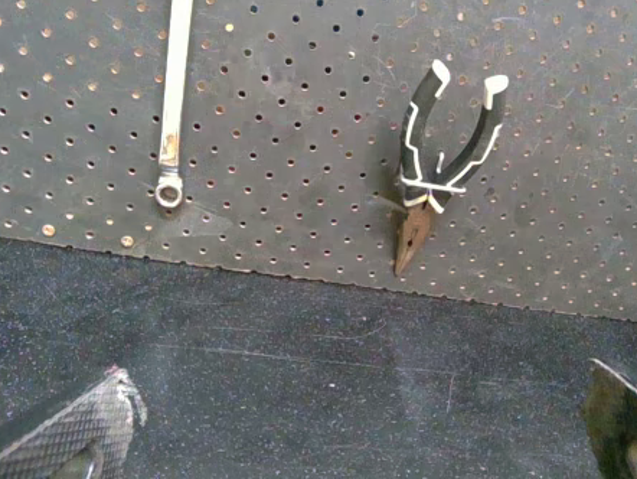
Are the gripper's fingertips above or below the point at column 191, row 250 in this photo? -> below
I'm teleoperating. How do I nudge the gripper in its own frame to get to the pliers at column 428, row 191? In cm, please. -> 4.3 centimetres right, 5.4 centimetres down, 23.7 centimetres forward
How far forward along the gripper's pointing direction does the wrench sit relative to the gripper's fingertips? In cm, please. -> approx. 22.4 centimetres
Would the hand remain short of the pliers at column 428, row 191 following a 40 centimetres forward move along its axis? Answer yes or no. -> no
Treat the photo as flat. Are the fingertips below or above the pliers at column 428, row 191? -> below
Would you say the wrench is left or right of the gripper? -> left
